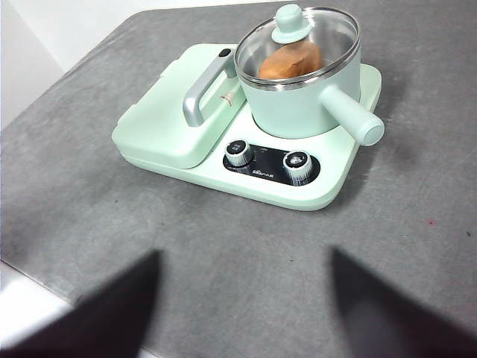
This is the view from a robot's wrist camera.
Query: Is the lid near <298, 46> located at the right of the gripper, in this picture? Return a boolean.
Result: True
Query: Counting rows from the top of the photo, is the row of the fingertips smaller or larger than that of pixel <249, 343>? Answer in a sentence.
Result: The row number is smaller for the fingertips.
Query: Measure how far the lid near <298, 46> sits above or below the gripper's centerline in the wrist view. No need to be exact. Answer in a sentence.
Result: The lid near <298, 46> is 7 cm up.
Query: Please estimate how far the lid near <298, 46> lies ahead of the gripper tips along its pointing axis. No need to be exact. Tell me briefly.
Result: Still 35 cm.
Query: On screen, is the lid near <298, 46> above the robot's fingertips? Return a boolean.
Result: True.
